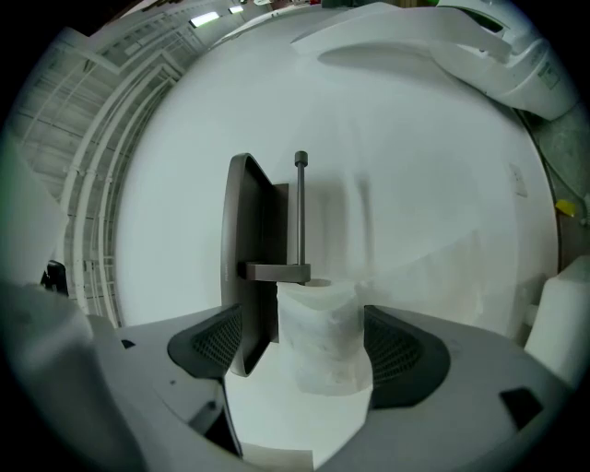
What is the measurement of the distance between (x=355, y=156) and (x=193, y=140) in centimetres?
50.2

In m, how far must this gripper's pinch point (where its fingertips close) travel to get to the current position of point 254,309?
0.100

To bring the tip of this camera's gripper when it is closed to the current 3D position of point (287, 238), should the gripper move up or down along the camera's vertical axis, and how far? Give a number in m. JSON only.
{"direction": "up", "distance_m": 0.052}

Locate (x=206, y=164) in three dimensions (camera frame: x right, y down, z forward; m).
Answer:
(-0.241, -0.196, 0.309)

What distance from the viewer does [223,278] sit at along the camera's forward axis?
0.132 metres

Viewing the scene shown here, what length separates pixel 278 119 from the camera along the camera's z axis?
10.93 inches

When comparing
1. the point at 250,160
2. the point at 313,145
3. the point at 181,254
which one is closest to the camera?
the point at 250,160

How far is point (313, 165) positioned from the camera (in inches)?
9.53

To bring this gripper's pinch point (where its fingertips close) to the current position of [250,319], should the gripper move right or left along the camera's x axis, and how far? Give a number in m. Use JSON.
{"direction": "left", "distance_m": 0.054}

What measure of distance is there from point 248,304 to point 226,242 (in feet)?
0.270

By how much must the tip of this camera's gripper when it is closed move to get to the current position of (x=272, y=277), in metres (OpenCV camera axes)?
(-0.018, -0.012, 0.033)

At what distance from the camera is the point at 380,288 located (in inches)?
7.71

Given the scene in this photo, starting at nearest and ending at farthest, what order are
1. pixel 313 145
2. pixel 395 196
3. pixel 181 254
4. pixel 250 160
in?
pixel 250 160, pixel 395 196, pixel 313 145, pixel 181 254

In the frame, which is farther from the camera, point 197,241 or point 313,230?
point 197,241

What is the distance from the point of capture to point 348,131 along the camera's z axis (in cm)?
23.3

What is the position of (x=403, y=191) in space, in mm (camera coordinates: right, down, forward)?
(187, -82, 204)

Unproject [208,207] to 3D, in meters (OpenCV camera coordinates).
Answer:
(-0.206, -0.070, 0.290)

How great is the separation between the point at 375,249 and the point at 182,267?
0.430 meters

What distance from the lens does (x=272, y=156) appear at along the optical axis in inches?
10.39

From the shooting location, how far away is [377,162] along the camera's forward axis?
0.710 ft

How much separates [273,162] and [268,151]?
0.036 meters

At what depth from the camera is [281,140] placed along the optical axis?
0.267 metres

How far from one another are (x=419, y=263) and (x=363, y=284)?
105 mm

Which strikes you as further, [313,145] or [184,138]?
[184,138]

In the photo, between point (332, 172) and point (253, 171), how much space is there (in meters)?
0.140

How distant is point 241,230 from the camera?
15.5 centimetres

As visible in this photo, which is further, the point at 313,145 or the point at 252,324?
the point at 313,145
